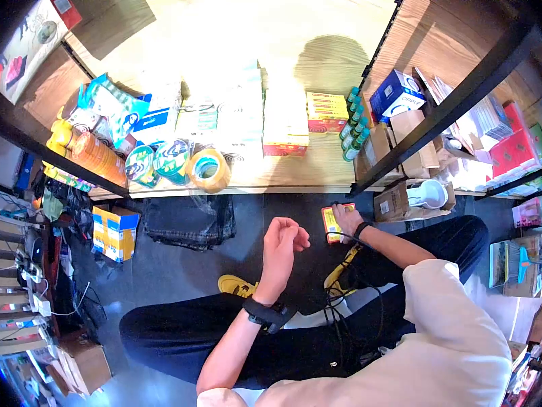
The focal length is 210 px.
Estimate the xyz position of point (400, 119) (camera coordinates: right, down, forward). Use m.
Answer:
(0.419, -0.280, 0.548)

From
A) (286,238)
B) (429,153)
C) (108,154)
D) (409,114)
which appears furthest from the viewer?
(108,154)

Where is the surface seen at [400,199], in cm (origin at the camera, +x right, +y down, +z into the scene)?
(40.5, -1.5, 56.5)

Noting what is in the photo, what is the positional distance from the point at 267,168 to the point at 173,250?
0.494 meters

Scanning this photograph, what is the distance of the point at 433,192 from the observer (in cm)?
53.2

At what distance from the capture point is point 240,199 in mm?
771

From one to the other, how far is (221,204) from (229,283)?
289 millimetres

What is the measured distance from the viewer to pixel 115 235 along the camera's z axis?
0.667 metres

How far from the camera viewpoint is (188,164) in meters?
0.605

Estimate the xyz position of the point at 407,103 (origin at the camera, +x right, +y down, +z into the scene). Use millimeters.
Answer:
(421, -319, 494)

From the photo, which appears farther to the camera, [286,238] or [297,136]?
[297,136]

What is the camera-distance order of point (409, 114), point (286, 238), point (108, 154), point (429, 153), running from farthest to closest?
1. point (108, 154)
2. point (409, 114)
3. point (429, 153)
4. point (286, 238)

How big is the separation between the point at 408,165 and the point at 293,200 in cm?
43.4

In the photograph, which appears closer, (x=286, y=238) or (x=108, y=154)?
(x=286, y=238)

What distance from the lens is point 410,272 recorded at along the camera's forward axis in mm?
322

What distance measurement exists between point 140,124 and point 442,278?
0.862 metres

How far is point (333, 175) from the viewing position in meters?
0.707

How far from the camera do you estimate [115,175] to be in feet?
2.130

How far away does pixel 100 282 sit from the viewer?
706 mm

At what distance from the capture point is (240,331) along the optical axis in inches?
11.57

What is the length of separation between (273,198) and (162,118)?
0.486 metres

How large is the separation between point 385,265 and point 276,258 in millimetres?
453
